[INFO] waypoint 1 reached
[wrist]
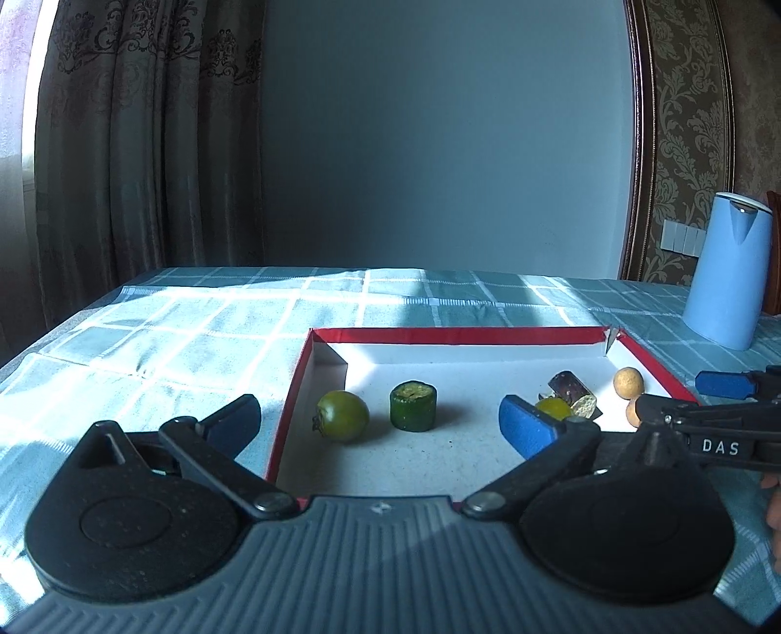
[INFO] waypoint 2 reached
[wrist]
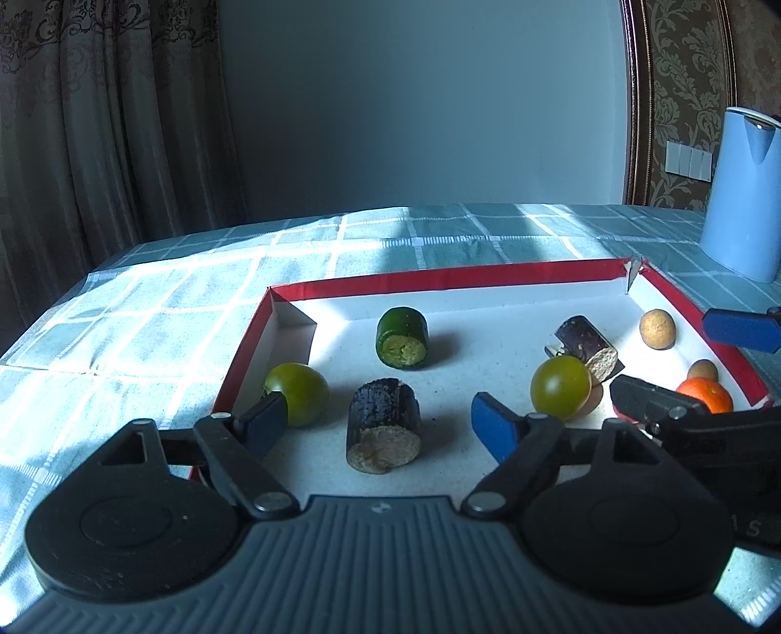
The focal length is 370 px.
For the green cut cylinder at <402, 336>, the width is 3.2 cm.
